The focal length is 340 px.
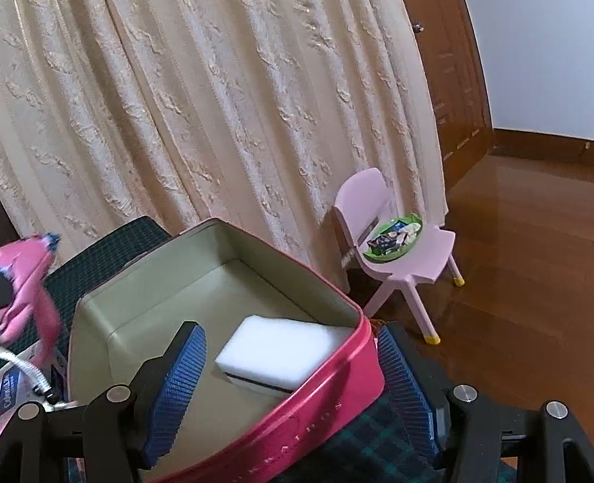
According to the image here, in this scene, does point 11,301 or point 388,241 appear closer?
point 11,301

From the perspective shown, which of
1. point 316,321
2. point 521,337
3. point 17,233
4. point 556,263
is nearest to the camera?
point 316,321

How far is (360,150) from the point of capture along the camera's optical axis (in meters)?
1.096

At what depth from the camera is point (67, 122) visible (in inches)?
23.83

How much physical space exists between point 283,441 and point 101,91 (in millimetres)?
812

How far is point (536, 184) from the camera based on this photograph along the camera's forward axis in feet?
5.146

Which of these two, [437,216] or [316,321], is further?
[437,216]

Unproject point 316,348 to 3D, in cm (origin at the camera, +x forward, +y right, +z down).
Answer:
(18.4, 1.1, 6.0)

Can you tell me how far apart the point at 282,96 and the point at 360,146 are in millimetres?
343

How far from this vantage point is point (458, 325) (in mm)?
1051

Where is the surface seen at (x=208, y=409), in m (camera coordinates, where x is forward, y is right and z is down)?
(0.200, -0.059, 0.112)

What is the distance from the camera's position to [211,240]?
353 mm

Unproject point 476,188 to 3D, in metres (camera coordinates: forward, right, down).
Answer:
(1.741, 1.045, -0.305)

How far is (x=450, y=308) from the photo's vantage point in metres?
1.125

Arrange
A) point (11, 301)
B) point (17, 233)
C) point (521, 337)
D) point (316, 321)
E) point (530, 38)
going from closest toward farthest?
point (11, 301)
point (316, 321)
point (17, 233)
point (521, 337)
point (530, 38)

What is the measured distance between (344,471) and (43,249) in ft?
0.707

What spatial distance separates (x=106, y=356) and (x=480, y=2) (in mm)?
2421

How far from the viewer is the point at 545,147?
1718 mm

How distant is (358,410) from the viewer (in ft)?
0.549

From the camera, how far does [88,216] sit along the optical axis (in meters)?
0.734

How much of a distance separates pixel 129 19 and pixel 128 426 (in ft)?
2.763

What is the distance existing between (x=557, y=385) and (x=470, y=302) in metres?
0.473

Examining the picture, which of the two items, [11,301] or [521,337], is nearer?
[11,301]
